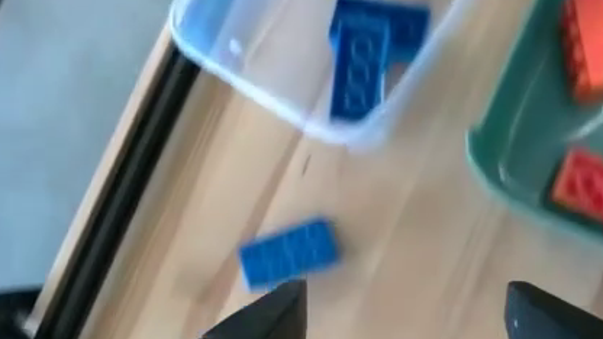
With a gradient filter shading the lower part of the frame, which of the blue block seen at 293,252 or the orange block seen at 590,36 receives heavier shading? Return JSON. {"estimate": "the blue block"}
An instruction says 'move ___ from the orange block seen at 590,36 to reach the blue block seen at 293,252' in the camera's view. Which word would make it wrong, right or left? Return JSON. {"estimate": "right"}
Which side of the orange block seen at 590,36 is the blue block seen at 293,252 on, right or left? Return JSON. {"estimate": "left"}
If you crop this photo from the bottom edge upward, is the orange block seen at 590,36 the last of the two to be cut away, compared with the blue block seen at 293,252? Return JSON. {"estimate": "yes"}
